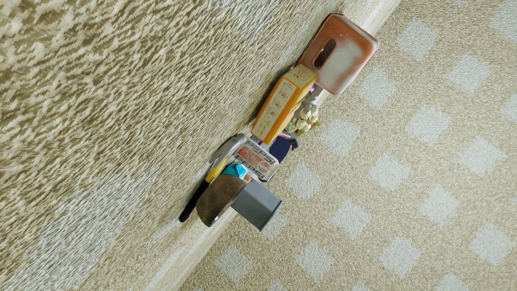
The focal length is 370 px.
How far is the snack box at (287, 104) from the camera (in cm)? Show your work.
Edges: (305, 66), (258, 139)
Physical span across the line of sight: about 23.7 cm
Span in the image = sqrt((305 - 258)^2 + (139 - 66)^2) = 87 px
Distance from the camera = focal length * physical span / span in the image = 370 * 23.7 / 87 = 100.8 cm
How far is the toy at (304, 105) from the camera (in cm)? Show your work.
Edges: (314, 94), (297, 118)
Physical span across the line of sight: about 7.9 cm
Span in the image = sqrt((314 - 297)^2 + (118 - 94)^2) = 29 px
Distance from the camera = focal length * physical span / span in the image = 370 * 7.9 / 29 = 100.8 cm
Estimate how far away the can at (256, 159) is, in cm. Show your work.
Edges: (240, 145), (274, 174)
Physical span across the line of sight: about 13.6 cm
Span in the image = sqrt((274 - 240)^2 + (174 - 145)^2) = 45 px
Distance from the camera = focal length * physical span / span in the image = 370 * 13.6 / 45 = 111.8 cm
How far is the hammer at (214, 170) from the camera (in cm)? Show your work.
Edges: (241, 133), (179, 218)
Physical span across the line of sight: about 29.2 cm
Span in the image = sqrt((241 - 179)^2 + (218 - 133)^2) = 105 px
Distance from the camera = focal length * physical span / span in the image = 370 * 29.2 / 105 = 102.9 cm
